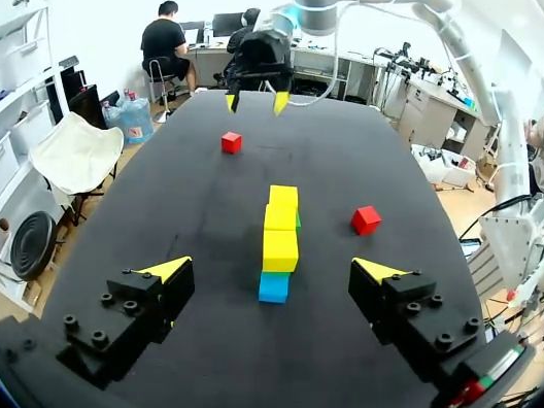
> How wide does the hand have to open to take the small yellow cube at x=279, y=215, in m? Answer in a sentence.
The width across the small yellow cube at x=279, y=215 works out to 0.031 meters.
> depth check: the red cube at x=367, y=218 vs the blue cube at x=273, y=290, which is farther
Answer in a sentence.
Of the red cube at x=367, y=218 and the blue cube at x=273, y=290, the one with the larger depth is the red cube.
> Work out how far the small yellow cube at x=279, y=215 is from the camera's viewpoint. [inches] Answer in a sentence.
The camera sees the small yellow cube at x=279, y=215 at a depth of 8.4 inches.
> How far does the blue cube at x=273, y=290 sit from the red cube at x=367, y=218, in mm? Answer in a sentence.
Measured in 3D, the distance from the red cube at x=367, y=218 to the blue cube at x=273, y=290 is 170 millimeters.
